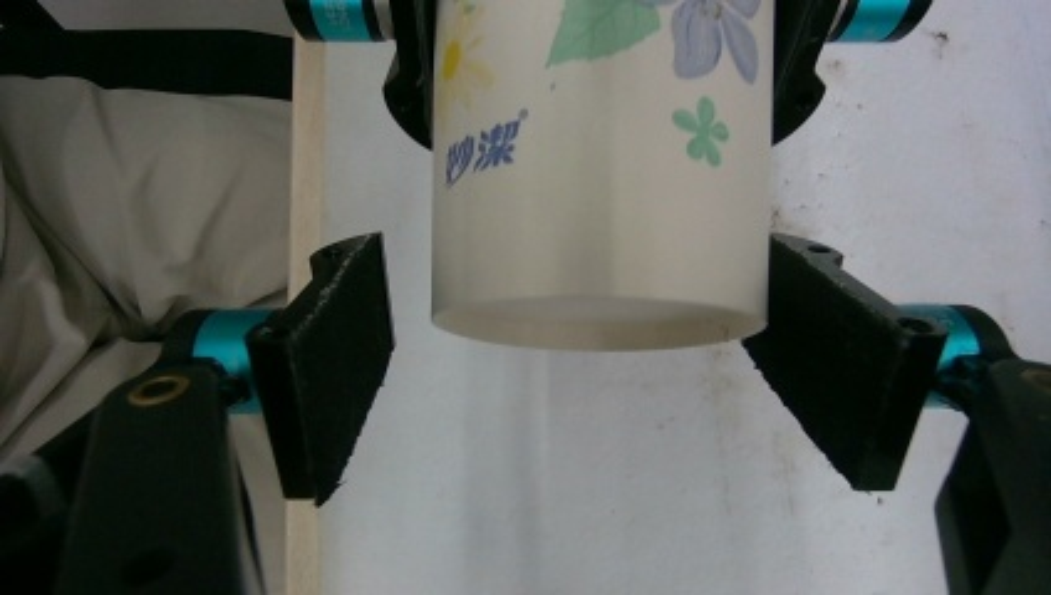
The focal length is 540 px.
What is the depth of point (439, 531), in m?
0.18
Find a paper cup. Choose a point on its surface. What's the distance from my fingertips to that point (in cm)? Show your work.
Where the fingertips would meet: at (567, 328), depth ≈ 11.2 cm
Paper cup: at (603, 92), depth ≈ 6.5 cm
Ahead = object depth - fingertip depth = 6.5 - 11.2 = -4.7 cm
Right of the fingertips ≈ 0.1 cm
Down from the fingertips ≈ -3.1 cm
Straight-line distance = √(ahead² + right² + down²) = √((-4.7)² + 0.1² + (-3.1)²) = 5.6 cm
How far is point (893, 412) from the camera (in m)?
0.07
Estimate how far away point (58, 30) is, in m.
0.44
